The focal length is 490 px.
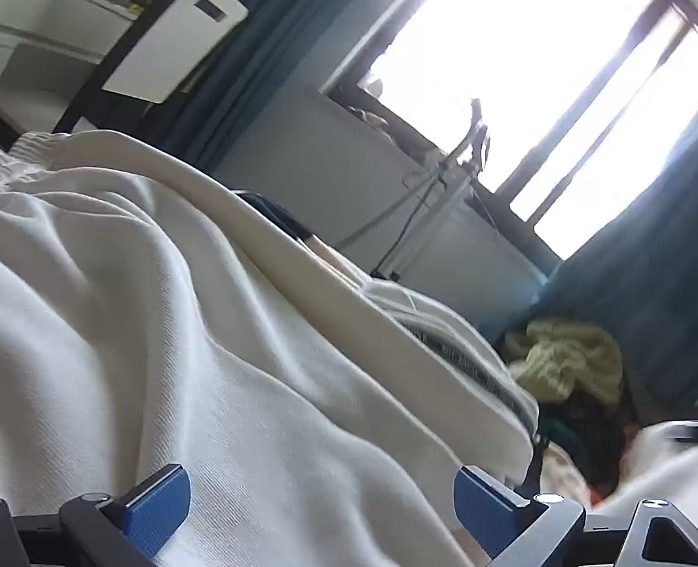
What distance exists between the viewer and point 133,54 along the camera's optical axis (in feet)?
3.324

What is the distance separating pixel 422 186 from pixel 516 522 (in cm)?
149.0

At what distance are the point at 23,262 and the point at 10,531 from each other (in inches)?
6.13

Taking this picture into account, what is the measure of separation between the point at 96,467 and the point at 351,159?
5.711ft

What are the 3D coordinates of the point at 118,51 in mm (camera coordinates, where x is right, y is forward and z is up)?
(-529, 983, 574)

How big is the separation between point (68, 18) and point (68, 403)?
1207 mm

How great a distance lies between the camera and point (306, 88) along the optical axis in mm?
1776

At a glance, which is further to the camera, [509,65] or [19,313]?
[509,65]

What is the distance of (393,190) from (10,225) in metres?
1.649

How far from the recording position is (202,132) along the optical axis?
5.692 feet

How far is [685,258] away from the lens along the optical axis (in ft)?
5.026

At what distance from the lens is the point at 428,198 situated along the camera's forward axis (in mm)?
1626

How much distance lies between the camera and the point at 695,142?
1458 millimetres

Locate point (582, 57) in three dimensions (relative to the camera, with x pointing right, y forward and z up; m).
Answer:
(0.957, 1.709, 0.965)

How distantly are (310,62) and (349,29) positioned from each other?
0.204 m

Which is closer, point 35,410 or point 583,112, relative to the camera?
point 35,410

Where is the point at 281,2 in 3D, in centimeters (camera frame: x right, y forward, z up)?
(-23.5, 162.1, 107.0)

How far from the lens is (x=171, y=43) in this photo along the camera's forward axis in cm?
110.4

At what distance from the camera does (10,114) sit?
103.1 cm

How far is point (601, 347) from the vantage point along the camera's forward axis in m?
1.498

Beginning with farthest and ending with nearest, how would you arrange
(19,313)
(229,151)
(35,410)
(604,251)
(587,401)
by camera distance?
(229,151) → (604,251) → (587,401) → (19,313) → (35,410)

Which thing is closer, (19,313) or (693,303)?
(19,313)

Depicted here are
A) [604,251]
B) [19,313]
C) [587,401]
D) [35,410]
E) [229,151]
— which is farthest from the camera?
[229,151]
